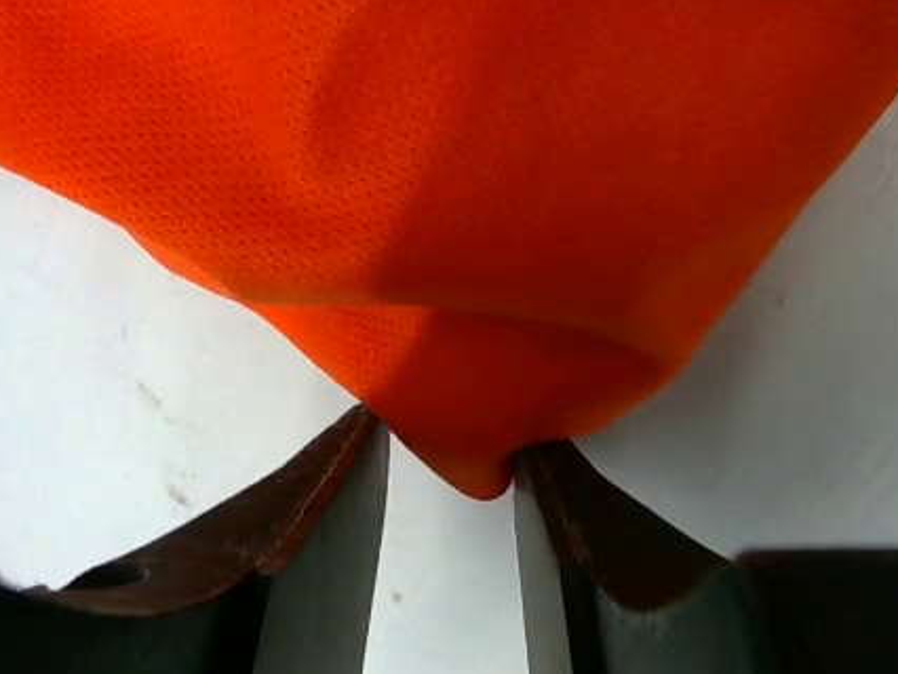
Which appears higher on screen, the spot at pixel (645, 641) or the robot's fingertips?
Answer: The robot's fingertips
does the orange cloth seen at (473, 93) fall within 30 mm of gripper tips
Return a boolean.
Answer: False
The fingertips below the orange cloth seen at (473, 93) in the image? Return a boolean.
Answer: True
